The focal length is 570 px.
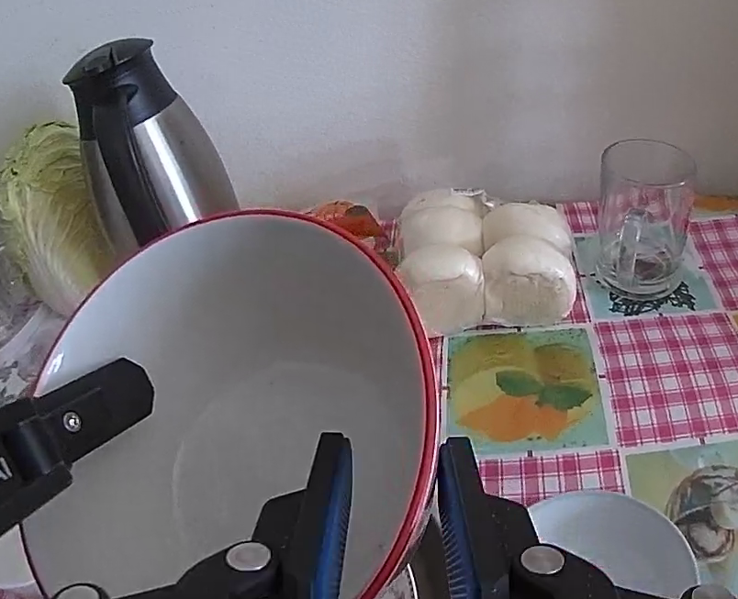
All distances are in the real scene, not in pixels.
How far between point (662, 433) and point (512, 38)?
1.274 feet

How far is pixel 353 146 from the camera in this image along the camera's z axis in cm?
59.8

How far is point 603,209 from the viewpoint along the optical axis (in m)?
0.429

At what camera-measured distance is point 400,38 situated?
0.512 m

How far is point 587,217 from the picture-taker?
0.544m

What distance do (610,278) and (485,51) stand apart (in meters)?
0.253

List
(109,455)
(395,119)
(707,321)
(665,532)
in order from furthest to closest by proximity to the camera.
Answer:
(395,119)
(707,321)
(665,532)
(109,455)

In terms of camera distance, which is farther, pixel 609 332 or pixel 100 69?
pixel 609 332

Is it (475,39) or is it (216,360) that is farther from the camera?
(475,39)

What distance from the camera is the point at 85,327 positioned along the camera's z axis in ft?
0.471

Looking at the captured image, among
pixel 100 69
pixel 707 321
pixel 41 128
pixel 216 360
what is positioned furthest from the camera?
pixel 41 128

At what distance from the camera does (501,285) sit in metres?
0.416

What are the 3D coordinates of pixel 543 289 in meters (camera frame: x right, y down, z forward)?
(0.131, -0.008, 0.410)

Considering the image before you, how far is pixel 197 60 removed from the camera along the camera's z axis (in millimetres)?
539

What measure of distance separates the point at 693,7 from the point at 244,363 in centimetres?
55.3

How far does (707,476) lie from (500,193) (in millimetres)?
397

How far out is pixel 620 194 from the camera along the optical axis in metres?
0.394

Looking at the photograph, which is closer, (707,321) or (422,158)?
(707,321)

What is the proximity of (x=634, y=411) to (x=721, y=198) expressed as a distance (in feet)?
1.016

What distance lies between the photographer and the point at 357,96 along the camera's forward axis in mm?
559

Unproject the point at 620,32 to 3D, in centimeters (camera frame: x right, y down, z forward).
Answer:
(24.9, -26.7, 47.7)

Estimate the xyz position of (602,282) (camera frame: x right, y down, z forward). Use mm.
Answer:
(206, -15, 469)

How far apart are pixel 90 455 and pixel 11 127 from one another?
2.152 feet
